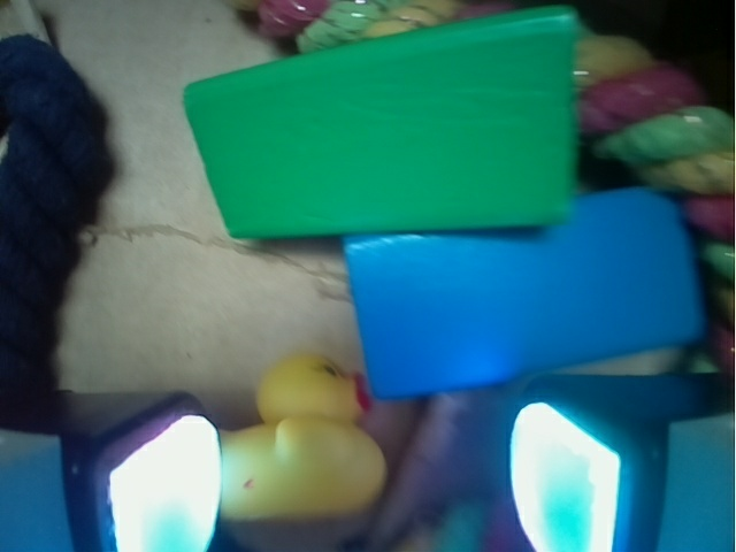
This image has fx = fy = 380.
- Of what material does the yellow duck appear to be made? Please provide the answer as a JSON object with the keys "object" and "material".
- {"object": "yellow duck", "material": "rubber or soft plastic"}
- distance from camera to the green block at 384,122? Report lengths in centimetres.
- 6.2 centimetres.
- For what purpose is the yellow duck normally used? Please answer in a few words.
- As a bath toy
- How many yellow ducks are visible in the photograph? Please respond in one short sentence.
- There is one yellow duck visible.
